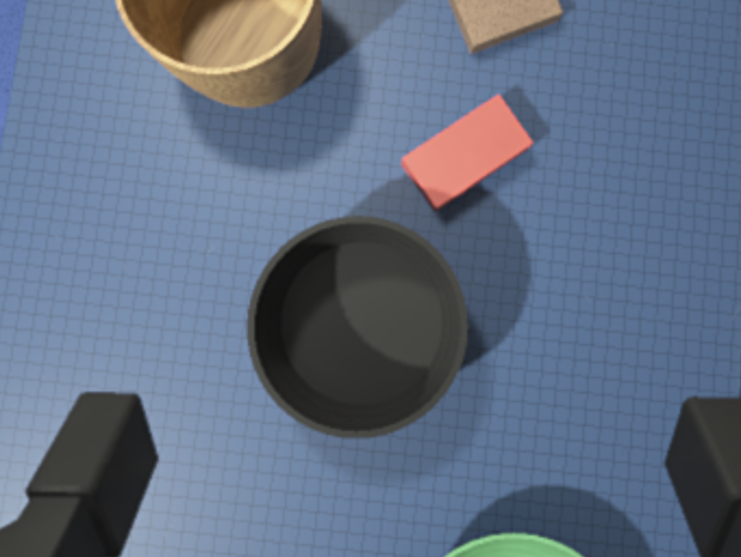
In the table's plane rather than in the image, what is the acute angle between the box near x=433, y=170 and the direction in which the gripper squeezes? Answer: Approx. 35 deg.
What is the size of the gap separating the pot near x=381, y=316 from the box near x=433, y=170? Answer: Approx. 0.03 metres.
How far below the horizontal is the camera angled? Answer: Approx. 88 deg.
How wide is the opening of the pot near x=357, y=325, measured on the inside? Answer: Approx. 0.13 metres.
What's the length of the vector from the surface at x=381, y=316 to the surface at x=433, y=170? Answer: Approx. 0.12 metres.
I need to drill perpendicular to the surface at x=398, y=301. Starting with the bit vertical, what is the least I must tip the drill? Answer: Approx. 0 deg.
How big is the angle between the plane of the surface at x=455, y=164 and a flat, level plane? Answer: Approx. 0 deg.
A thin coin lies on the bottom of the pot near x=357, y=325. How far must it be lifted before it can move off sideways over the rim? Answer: Approx. 0.07 metres.
